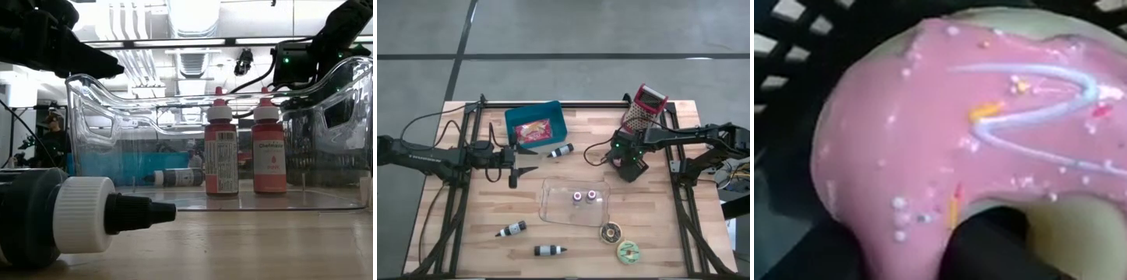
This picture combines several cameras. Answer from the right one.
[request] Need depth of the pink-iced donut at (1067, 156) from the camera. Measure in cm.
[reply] 9 centimeters
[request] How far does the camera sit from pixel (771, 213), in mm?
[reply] 127 millimeters
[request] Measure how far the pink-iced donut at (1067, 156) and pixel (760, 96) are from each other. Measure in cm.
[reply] 5 centimeters
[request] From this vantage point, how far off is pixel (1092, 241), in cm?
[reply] 10 centimeters
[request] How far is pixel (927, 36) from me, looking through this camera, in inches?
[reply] 4 inches
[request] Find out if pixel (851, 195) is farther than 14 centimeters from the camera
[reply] no
